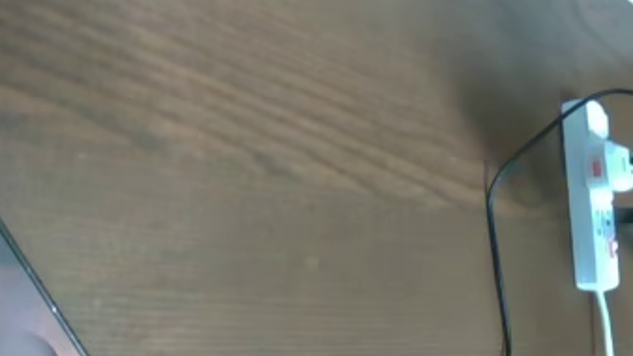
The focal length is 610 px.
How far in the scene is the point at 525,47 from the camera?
64.7 cm

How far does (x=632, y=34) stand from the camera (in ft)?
2.853

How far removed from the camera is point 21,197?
0.291 m

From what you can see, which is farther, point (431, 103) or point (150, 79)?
point (431, 103)

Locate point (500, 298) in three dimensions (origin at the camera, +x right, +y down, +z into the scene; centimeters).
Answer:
(16.5, 10.9, 54.1)

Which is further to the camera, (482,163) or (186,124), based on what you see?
(482,163)

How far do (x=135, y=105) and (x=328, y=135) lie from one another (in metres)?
0.143

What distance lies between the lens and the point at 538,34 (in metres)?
0.672

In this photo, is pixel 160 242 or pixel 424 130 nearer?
pixel 160 242

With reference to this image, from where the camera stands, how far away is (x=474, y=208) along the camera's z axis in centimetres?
53.8

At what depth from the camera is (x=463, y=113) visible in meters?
0.548

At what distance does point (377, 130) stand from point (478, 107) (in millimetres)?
146

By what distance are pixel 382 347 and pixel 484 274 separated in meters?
0.143

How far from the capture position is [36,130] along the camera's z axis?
300 millimetres

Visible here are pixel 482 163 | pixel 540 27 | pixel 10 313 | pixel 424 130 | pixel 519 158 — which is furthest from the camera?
pixel 540 27

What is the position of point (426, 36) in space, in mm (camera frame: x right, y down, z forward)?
(95, -122, 529)

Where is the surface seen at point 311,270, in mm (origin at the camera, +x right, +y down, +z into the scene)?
(-3, 62, 402)

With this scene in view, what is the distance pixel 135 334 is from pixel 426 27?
357mm

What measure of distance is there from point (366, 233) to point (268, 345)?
115 millimetres

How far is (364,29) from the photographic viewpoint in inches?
18.76

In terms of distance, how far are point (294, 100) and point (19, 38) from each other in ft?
0.574

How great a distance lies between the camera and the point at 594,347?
64.4cm

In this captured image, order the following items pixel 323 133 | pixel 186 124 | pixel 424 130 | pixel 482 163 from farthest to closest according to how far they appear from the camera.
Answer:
pixel 482 163 > pixel 424 130 > pixel 323 133 > pixel 186 124
